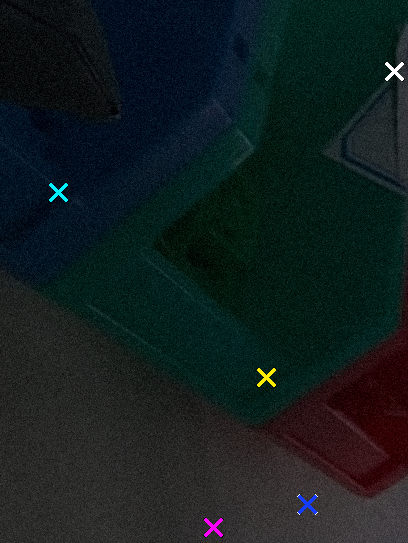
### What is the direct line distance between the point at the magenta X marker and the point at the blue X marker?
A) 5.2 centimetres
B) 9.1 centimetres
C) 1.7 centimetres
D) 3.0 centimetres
B

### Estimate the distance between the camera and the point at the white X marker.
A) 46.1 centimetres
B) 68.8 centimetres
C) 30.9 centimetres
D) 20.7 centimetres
C

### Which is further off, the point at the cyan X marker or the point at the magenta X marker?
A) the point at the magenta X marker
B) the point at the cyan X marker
A

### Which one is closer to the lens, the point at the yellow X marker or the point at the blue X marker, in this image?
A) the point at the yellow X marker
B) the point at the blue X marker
A

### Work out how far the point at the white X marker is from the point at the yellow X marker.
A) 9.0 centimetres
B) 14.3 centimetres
B

